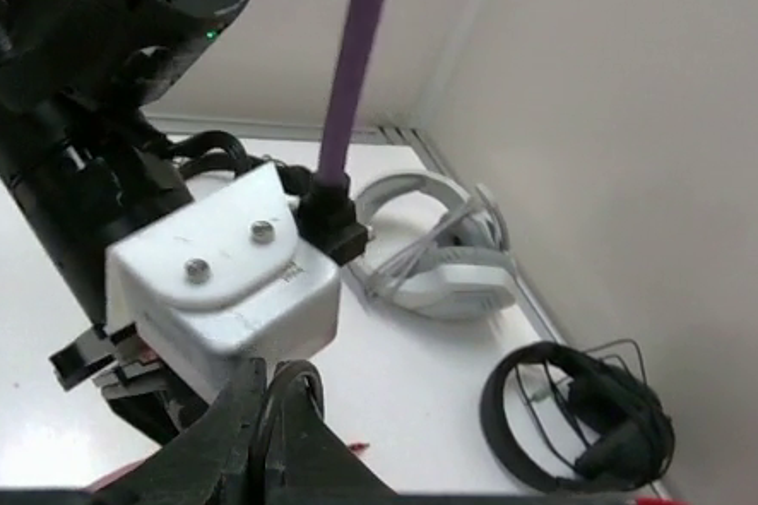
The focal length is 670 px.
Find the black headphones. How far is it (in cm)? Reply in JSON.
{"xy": [630, 454], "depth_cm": 60.8}
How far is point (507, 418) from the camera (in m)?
0.672
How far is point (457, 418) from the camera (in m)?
0.653
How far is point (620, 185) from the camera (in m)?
0.726
